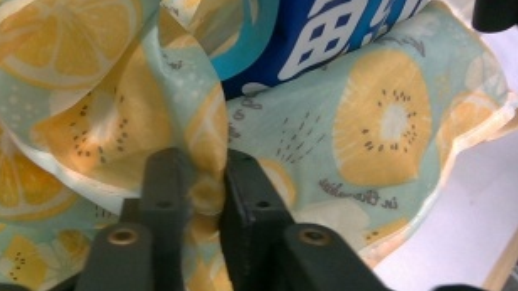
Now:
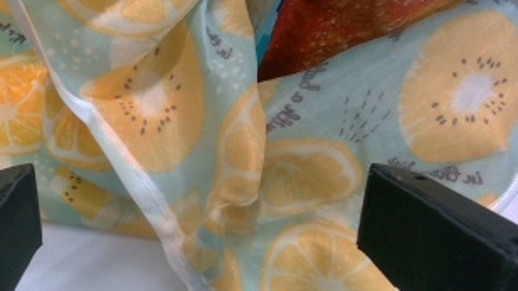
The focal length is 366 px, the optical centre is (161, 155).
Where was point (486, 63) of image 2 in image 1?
moved
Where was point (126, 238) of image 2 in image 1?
out of view
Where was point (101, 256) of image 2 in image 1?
out of view
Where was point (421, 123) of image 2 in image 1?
moved
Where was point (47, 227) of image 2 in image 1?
out of view
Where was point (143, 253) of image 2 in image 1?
out of view
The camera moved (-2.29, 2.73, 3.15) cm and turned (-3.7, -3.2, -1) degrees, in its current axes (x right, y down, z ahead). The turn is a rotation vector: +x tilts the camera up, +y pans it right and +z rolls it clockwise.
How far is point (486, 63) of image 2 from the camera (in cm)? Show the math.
In image 1: it moved, so can't triangulate
Depth ≈ 8.3 cm
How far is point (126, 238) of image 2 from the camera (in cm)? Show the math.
In image 1: out of view, so can't triangulate
Depth ≈ 15.5 cm
